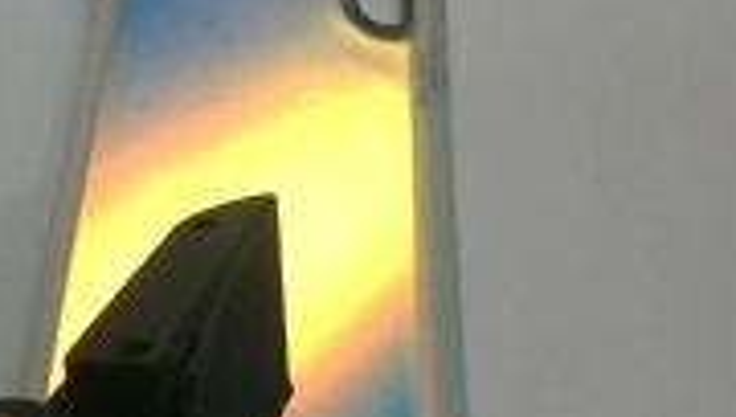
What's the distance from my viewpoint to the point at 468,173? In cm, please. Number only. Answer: 20.4
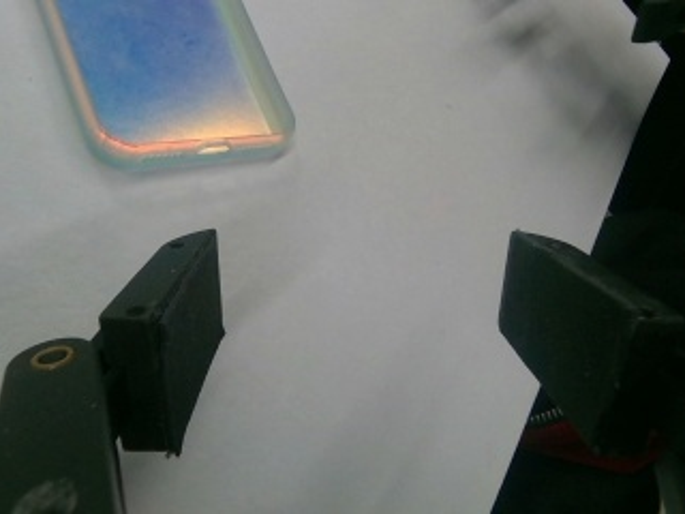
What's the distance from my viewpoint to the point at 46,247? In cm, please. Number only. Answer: 12.3
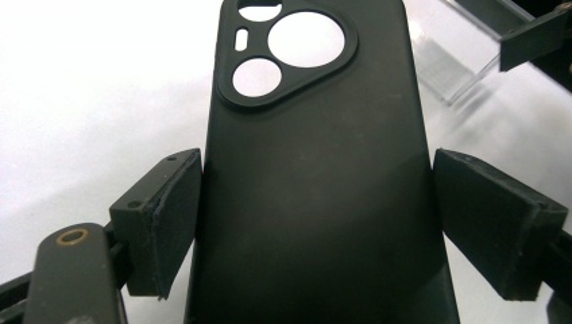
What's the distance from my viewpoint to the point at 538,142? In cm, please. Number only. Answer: 31.3
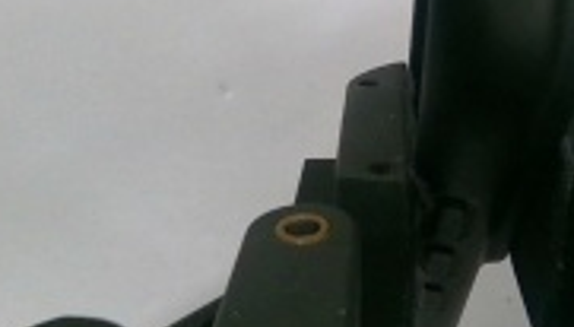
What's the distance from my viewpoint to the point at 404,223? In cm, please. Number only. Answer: 8.1
